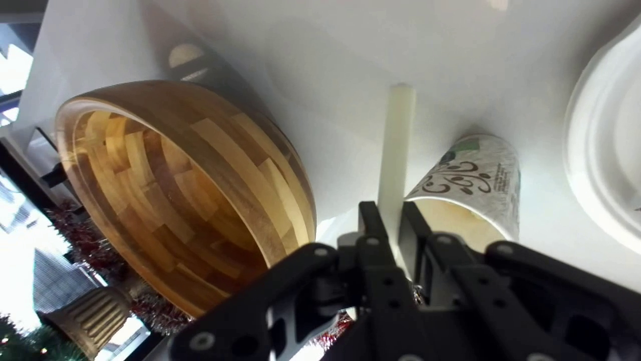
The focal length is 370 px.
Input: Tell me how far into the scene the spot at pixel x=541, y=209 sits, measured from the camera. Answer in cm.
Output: 31.2 centimeters.
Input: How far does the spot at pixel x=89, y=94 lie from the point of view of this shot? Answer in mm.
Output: Around 314 millimeters.
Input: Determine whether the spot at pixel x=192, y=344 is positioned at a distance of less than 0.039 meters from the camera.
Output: no
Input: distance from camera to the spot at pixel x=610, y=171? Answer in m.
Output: Looks like 0.258 meters.
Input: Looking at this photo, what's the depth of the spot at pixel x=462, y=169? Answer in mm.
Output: Approximately 249 millimeters.
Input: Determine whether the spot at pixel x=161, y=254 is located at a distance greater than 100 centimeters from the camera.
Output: no
